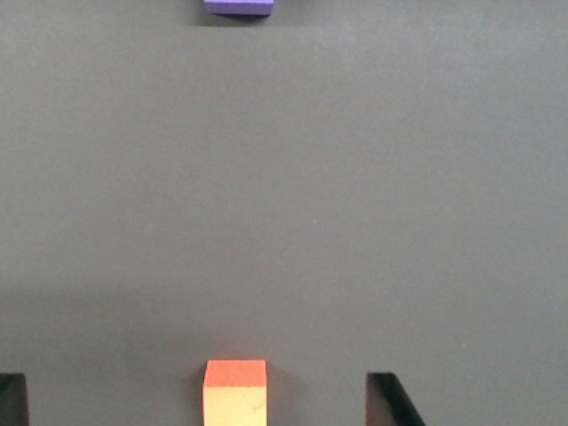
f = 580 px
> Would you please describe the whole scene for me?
The camera looks at a mostly empty, plain grey surface. A block with an orange face and a yellow face sits near the bottom, with a dark gripper finger on either side of it. Part of a purple object is visible at the top edge.
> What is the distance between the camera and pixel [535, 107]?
0.586m.
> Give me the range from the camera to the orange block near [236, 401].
0.560m.
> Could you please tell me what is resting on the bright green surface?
The surface is grey, not green; blocks are on it.
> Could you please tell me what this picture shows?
It shows a plain grey surface with an orange and yellow block between two dark gripper fingers at the bottom edge and part of a purple object at the top edge.
